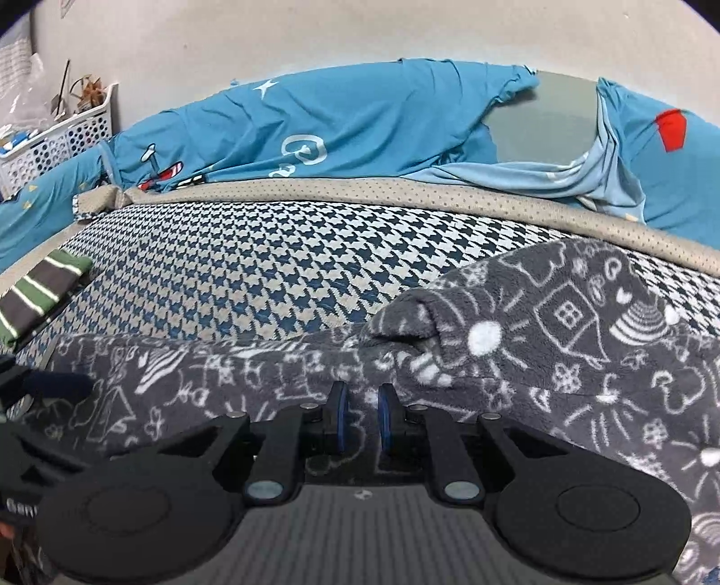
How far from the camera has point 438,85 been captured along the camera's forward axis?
1.021 ft

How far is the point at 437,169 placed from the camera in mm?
343

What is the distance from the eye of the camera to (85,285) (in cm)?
34.5

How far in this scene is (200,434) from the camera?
0.077 meters

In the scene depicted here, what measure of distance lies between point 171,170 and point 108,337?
0.484 metres

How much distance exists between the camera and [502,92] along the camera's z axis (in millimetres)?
281

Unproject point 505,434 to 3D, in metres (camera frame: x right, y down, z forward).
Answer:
(0.036, 0.030, 0.076)

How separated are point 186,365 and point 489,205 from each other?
30.6cm

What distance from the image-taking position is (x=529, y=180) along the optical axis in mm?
299

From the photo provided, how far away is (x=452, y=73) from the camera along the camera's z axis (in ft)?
0.997

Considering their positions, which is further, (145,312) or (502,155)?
(502,155)

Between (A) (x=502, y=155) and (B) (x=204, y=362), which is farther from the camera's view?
(A) (x=502, y=155)

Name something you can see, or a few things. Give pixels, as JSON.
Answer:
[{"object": "grey garment", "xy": [517, 341]}, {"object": "white perforated basket", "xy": [54, 144]}]

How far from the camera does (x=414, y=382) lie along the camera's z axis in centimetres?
12.9

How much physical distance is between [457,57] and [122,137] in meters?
0.728

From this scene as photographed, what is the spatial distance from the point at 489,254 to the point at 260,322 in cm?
19.4

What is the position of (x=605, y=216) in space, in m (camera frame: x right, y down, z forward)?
(0.254, -0.103, 0.273)

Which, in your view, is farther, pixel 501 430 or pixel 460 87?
pixel 460 87
